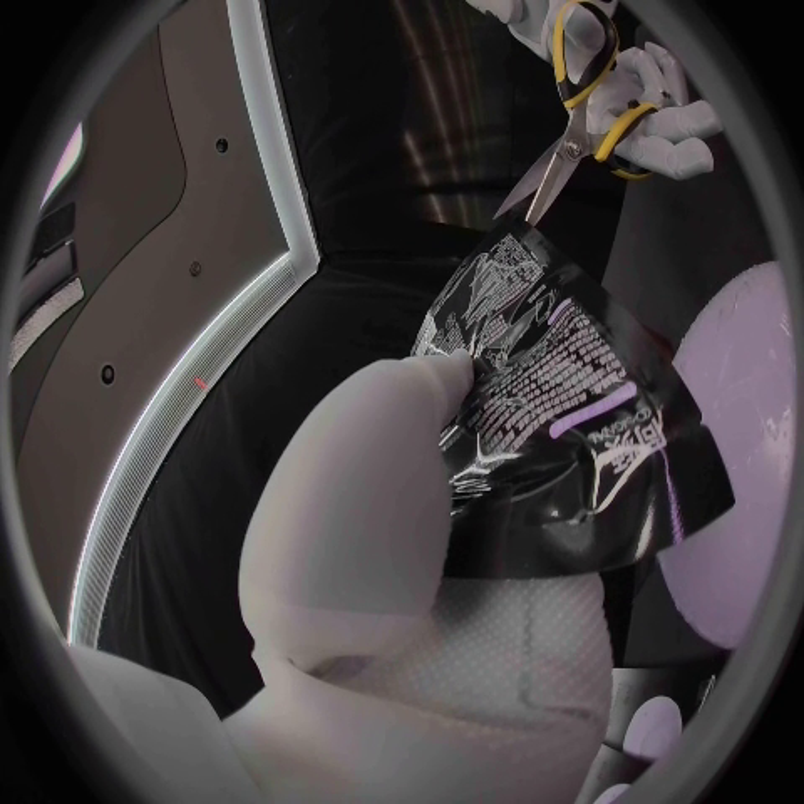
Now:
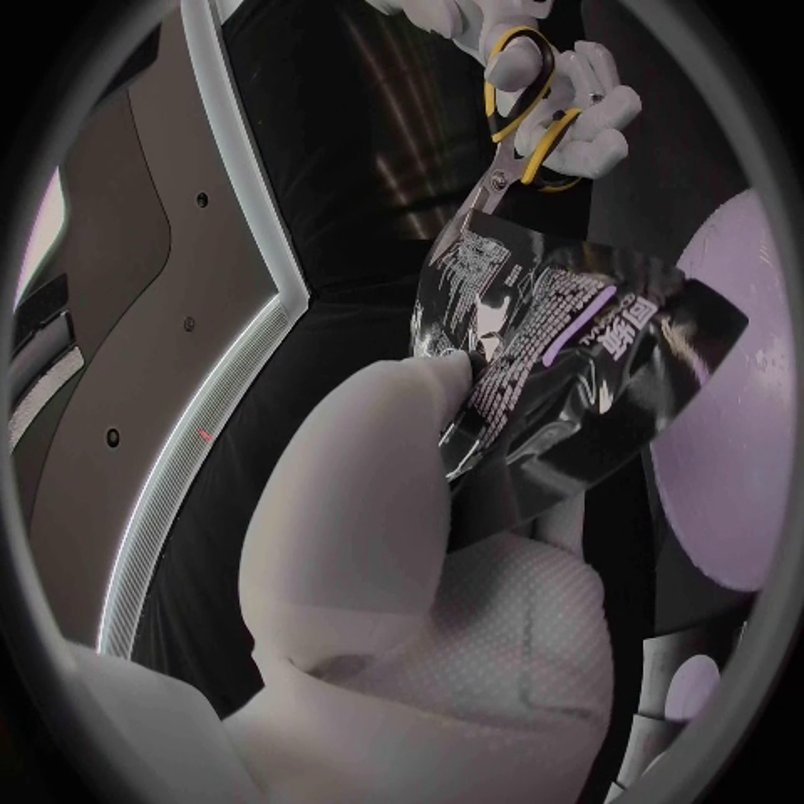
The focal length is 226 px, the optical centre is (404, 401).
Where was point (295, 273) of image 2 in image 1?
[308, 234]
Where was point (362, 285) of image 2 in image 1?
[374, 258]
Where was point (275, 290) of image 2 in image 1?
[286, 248]
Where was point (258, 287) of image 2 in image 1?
[269, 242]
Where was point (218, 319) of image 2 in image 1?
[225, 268]
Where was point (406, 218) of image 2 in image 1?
[426, 199]
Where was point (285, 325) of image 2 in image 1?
[292, 285]
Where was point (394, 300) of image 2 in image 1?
[405, 279]
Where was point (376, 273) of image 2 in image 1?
[389, 249]
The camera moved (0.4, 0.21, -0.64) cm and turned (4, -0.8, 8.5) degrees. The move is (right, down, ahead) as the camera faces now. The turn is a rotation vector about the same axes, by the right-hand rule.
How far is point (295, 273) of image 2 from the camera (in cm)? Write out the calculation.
In image 1: (308, 234)
Lens distortion: too large to triangulate
Depth ≈ 141.3 cm
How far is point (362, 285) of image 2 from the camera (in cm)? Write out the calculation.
In image 1: (374, 258)
Lens distortion: too large to triangulate
Depth ≈ 144.8 cm
